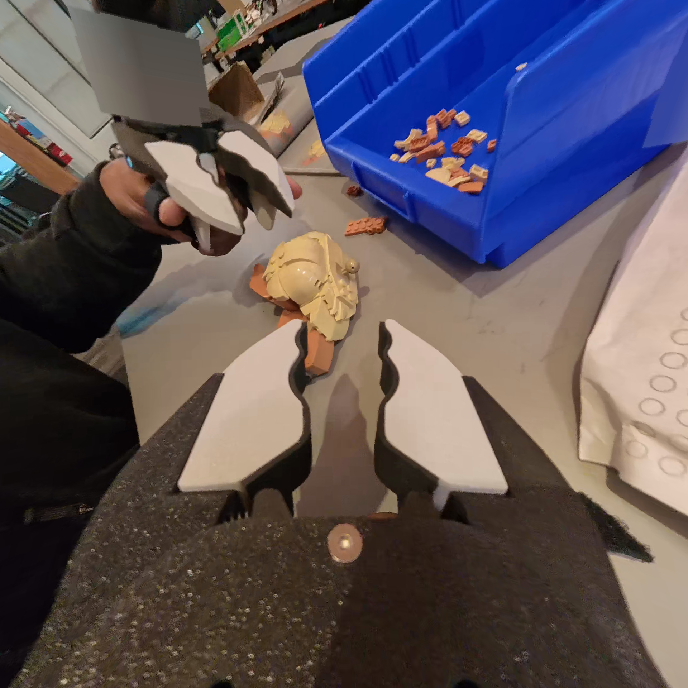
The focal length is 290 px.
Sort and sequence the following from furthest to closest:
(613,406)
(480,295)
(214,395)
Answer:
1. (480,295)
2. (613,406)
3. (214,395)

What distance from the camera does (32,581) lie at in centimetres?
16.1

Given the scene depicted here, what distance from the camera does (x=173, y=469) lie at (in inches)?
2.54

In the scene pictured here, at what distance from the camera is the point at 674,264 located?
110 millimetres

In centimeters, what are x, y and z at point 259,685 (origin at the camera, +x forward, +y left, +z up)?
(3.6, 1.1, -4.3)

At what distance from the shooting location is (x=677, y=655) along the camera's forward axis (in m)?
0.088

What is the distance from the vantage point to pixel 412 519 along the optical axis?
53 mm

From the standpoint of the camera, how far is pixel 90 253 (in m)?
0.289

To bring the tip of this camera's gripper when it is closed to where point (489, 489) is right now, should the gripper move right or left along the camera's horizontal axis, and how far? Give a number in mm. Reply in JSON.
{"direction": "right", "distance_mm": 32}

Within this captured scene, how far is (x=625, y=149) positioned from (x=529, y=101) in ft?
0.309

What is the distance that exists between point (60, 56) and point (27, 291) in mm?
6997

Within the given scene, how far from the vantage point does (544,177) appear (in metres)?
0.131

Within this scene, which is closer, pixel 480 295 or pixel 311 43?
pixel 480 295

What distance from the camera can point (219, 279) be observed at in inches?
13.39

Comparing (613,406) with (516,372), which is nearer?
(613,406)

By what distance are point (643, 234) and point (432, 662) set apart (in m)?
0.171

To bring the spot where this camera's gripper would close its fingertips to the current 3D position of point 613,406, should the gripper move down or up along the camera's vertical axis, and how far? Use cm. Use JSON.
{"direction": "down", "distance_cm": 3.3}

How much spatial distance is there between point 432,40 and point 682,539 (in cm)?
35.9

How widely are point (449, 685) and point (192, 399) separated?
0.079m

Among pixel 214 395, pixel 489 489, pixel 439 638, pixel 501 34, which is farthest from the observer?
pixel 501 34

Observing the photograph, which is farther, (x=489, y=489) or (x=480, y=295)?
(x=480, y=295)

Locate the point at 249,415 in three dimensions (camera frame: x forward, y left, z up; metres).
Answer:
(0.079, 0.026, -0.019)

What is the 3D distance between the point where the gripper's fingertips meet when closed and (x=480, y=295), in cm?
9.2

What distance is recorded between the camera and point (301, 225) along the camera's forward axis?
0.314 m

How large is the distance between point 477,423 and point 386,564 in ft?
0.145

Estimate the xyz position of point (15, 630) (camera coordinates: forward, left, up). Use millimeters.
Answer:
(149, 170, -148)

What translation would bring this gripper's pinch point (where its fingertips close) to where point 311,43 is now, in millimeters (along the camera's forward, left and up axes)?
(551, 77, 714)
